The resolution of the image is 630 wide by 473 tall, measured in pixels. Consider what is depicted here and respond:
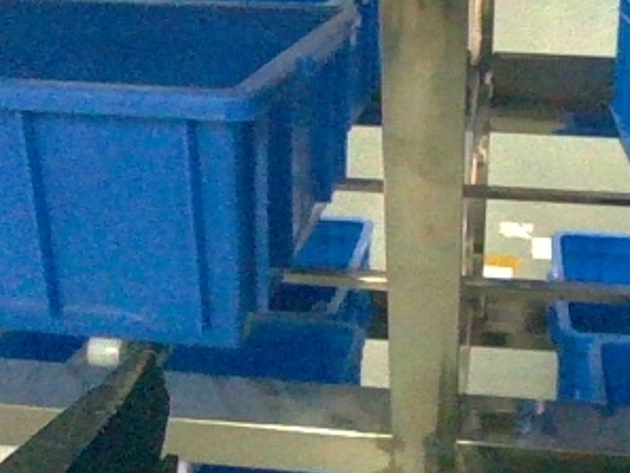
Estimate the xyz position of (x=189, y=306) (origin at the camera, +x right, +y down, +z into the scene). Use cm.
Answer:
(-7.5, 4.3, 55.5)

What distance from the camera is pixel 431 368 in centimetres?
45.9

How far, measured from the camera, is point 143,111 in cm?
49.3

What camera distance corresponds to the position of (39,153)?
0.53 m

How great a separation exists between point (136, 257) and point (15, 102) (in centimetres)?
11.4

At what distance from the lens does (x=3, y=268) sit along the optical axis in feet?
1.88

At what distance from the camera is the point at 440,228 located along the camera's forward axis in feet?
1.33

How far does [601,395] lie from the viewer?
90.9 cm

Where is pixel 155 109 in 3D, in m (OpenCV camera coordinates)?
(-0.087, -0.071, 0.491)

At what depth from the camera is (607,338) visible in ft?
3.21

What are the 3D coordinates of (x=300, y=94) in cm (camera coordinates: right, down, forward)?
(-1.0, -9.9, 60.0)

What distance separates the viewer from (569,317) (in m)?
1.06

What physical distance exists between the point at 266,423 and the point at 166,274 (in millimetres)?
110

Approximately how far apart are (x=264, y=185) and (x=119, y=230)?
0.293ft

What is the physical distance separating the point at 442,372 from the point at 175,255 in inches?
7.17

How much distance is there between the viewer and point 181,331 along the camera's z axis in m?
0.56

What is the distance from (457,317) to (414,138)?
4.12 inches
